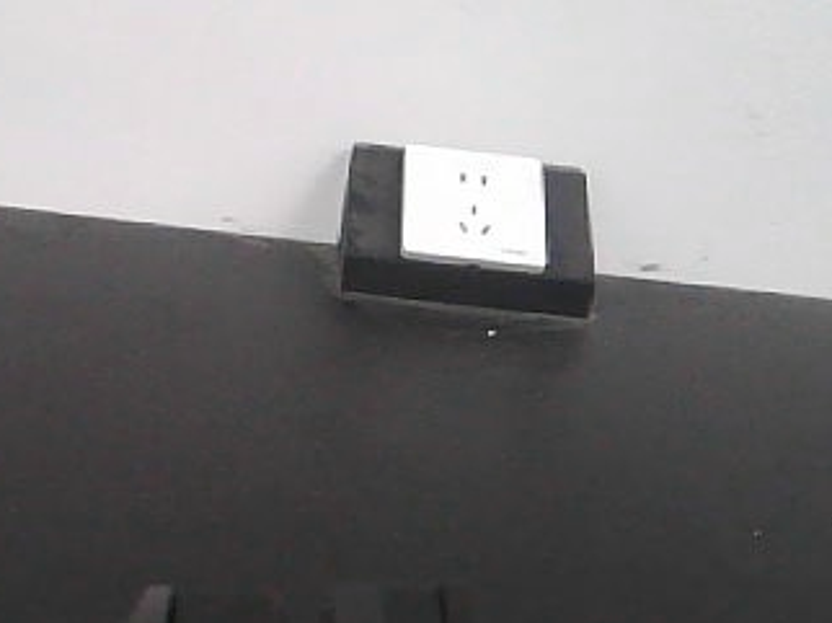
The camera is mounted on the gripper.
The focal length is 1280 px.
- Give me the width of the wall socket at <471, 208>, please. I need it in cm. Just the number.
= 8.6
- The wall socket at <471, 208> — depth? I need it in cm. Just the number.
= 75.4
